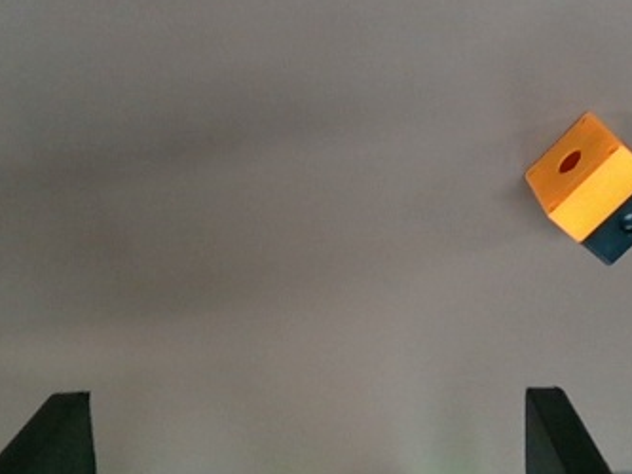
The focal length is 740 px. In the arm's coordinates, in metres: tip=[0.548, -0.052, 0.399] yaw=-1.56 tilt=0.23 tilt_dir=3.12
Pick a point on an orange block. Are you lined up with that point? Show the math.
Orange block: at (587, 175)
Going straight down, the gripper lands at: (340, 30)
Error right in the image ≈ 0.172 m
Error up in the image ≈ -0.092 m
Image right, in the arm's axes = (cos(yaw), sin(yaw)) = (cos(-1.56), sin(-1.56)) = (0.011, -1.000)
Image up, in the arm's axes = (-sin(yaw), cos(yaw)) = (1.000, 0.011)
Move = error right × image right + error up × image up = 0.172 × (0.011, -1.000) + (-0.092) × (1.000, 0.011) = (-0.090, -0.173) m
Goal = tip + move = (0.548, -0.052) + (-0.090, -0.173) = (0.458, -0.225) m
Length of the move = √((-0.090)² + (-0.173)²) = 0.195 m
Lined up (within 0.02 m)? 0.195 ≥ 0.02, so no
